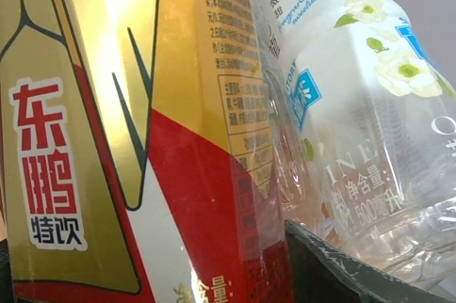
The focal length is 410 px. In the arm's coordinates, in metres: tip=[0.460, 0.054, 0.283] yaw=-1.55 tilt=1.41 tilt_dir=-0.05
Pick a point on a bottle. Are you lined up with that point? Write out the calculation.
Bottle: pixel (434, 207)
Going straight down, the gripper lands at: (166, 227)
Offset right in the picture ~ 0.077 m
Offset up in the picture ~ 0.000 m
Picture right, in the arm's axes = (cos(yaw), sin(yaw)) = (cos(-1.55), sin(-1.55)) = (0.021, -1.000)
Picture up, in the arm's axes = (-sin(yaw), cos(yaw)) = (1.000, 0.021)
Move = offset right * picture right + offset up * picture up = 0.077 * (0.021, -1.000) + 0.000 * (1.000, 0.021) = (0.002, -0.077) m
New position = tip + move = (0.460, 0.054) + (0.002, -0.077) = (0.462, -0.023) m
Distance to move = sqrt(0.002**2 + (-0.077)**2) = 0.077 m
Lined up (within 0.02 m)? 0.077 >= 0.02, so no
